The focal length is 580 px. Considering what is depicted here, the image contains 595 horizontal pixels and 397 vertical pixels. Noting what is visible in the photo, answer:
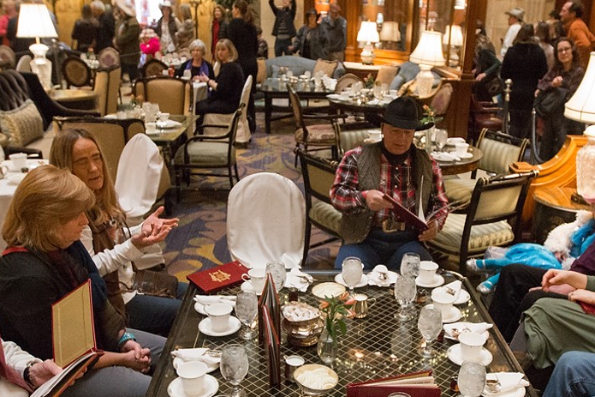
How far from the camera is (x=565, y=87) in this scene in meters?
6.17

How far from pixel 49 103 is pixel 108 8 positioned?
6701 mm

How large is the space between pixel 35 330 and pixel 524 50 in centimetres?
626

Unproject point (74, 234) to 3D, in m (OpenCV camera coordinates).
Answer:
(-0.85, 0.15, 2.38)

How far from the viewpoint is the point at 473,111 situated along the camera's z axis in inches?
320

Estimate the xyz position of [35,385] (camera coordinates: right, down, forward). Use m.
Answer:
(-0.92, 0.67, 2.18)

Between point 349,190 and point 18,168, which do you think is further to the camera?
point 18,168

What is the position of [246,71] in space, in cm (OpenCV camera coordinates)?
(-72, -191, 913)

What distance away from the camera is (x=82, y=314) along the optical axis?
2.29 meters

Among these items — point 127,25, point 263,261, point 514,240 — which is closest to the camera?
point 263,261

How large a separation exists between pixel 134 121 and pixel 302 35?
22.5 feet

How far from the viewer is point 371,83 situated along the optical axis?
10.0m

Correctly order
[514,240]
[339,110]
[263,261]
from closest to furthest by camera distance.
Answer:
[263,261] < [514,240] < [339,110]

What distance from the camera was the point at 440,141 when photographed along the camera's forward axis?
5636 mm

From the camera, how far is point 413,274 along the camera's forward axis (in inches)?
94.6

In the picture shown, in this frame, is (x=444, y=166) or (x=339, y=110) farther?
(x=339, y=110)

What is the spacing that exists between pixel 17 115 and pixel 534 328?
593cm

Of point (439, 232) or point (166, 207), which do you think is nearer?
point (439, 232)

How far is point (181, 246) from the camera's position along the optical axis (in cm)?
513

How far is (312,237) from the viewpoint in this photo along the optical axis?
5.62 meters

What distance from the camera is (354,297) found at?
8.03 feet

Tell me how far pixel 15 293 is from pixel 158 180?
2.27 meters

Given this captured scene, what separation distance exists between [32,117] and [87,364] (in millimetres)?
5686
